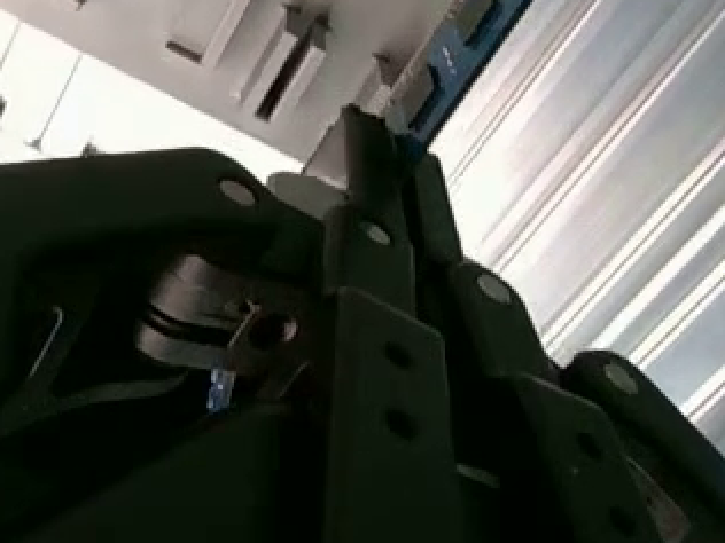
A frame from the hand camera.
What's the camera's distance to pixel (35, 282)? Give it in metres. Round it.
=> 0.09 metres.
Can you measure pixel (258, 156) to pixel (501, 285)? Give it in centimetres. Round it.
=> 21 centimetres.
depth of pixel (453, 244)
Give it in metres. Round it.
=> 0.14 metres.
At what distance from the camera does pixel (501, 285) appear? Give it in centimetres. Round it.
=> 14 centimetres.
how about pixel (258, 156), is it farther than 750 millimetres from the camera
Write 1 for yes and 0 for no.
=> 0
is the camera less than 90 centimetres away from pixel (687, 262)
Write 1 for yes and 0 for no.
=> 1
